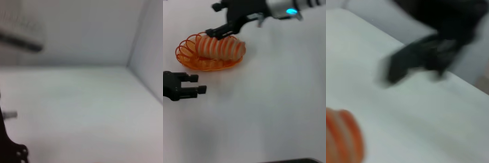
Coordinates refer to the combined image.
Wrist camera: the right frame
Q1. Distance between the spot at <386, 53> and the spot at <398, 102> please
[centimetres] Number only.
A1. 19.0

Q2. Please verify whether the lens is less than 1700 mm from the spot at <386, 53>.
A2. Yes.

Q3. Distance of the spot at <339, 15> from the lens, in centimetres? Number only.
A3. 76.9

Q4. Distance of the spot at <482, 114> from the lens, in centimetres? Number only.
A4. 65.9

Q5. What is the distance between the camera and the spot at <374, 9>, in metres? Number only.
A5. 0.833

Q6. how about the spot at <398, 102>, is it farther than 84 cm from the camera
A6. No.

